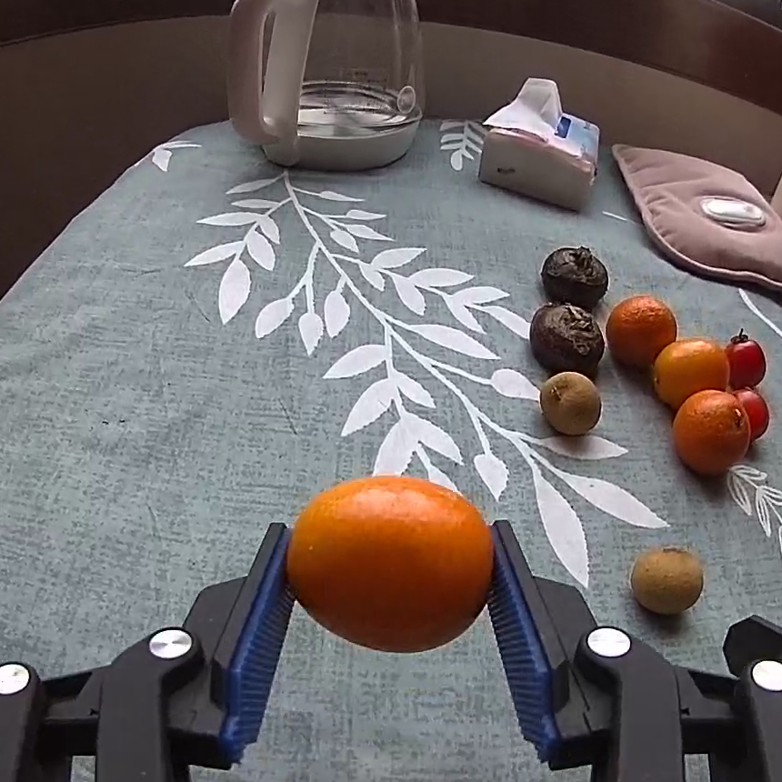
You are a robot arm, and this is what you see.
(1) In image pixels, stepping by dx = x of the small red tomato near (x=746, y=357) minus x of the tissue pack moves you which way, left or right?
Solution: Right
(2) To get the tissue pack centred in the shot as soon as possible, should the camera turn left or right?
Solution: Right
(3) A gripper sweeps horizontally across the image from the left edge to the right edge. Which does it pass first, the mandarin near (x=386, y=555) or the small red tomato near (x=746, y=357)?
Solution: The mandarin
